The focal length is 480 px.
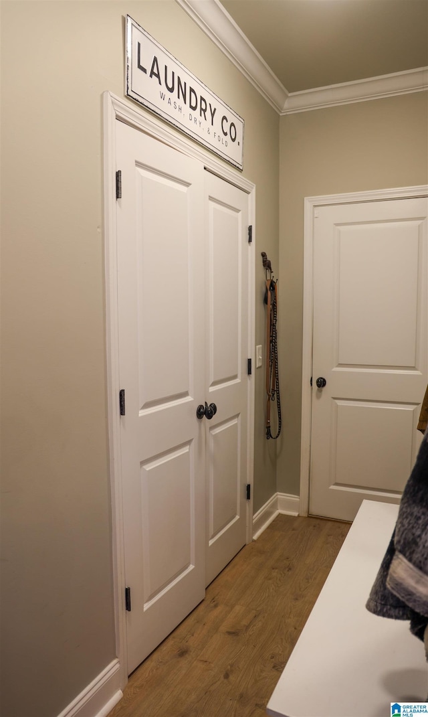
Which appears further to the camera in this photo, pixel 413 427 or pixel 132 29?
pixel 413 427

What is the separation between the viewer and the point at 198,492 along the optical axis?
2.30 m

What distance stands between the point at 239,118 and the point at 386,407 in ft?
6.41

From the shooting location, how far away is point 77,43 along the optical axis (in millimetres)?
1465

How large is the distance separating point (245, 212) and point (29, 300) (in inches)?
68.1

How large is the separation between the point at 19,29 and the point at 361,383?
2.61 metres

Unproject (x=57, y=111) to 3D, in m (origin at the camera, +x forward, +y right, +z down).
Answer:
(1.41, -0.46, -0.72)

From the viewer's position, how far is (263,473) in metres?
3.20

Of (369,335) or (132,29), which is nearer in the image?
(132,29)

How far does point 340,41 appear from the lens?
254 cm

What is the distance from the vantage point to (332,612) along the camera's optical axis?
1.11 metres

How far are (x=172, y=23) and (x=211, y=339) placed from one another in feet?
4.45

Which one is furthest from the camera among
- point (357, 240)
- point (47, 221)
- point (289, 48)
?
point (357, 240)

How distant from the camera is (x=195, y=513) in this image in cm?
228

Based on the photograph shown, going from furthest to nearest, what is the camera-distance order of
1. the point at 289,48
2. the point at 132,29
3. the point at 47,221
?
1. the point at 289,48
2. the point at 132,29
3. the point at 47,221

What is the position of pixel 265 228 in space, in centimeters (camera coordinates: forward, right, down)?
(308, 33, -83)

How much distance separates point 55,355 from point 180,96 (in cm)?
128

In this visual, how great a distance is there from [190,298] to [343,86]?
1.88 metres

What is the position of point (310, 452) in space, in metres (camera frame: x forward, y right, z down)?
(3.35, 0.67, 0.66)

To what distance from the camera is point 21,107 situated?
4.22 feet

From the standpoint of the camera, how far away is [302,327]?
10.8ft

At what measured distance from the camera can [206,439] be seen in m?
2.38

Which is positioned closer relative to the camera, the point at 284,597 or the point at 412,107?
the point at 284,597
